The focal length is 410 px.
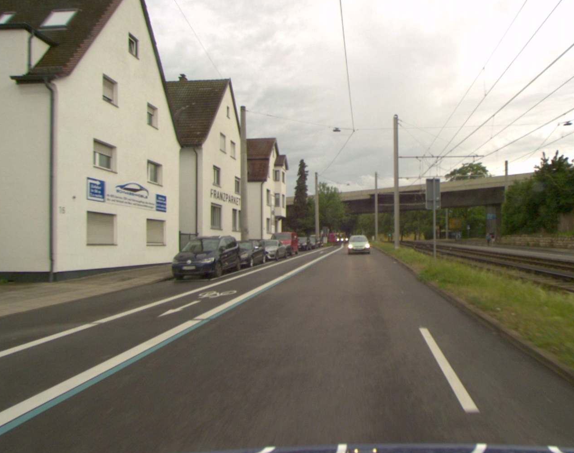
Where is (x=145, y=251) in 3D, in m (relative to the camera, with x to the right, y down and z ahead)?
(-6.74, 1.26, 21.36)

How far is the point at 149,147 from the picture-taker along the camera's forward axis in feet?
72.1

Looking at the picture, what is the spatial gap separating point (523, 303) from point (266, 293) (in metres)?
7.00

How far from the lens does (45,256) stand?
15.9 meters

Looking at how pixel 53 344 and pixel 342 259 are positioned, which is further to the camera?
pixel 342 259

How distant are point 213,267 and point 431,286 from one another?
347 inches

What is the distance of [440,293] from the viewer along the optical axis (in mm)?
9970

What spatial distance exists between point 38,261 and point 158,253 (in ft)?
23.1

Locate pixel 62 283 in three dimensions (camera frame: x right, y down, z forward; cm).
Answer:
(-790, 209, 1603)

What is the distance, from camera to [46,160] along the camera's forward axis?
1597cm

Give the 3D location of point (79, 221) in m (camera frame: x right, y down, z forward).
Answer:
(-7.70, -0.15, 16.95)

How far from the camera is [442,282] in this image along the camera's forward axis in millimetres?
11377

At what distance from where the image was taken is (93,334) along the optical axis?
26.8 feet

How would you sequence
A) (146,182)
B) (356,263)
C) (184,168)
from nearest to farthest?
1. (146,182)
2. (356,263)
3. (184,168)

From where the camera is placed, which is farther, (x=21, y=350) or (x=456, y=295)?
(x=456, y=295)

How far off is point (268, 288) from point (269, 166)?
3285 centimetres

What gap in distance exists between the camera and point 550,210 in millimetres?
40787

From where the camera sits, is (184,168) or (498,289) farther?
(184,168)

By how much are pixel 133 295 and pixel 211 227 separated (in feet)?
52.9

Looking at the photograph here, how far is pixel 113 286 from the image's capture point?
15.9 m

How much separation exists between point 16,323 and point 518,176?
212 feet

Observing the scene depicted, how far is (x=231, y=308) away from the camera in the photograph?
10.0 metres

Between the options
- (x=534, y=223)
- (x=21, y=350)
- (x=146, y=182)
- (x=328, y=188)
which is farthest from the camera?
(x=328, y=188)
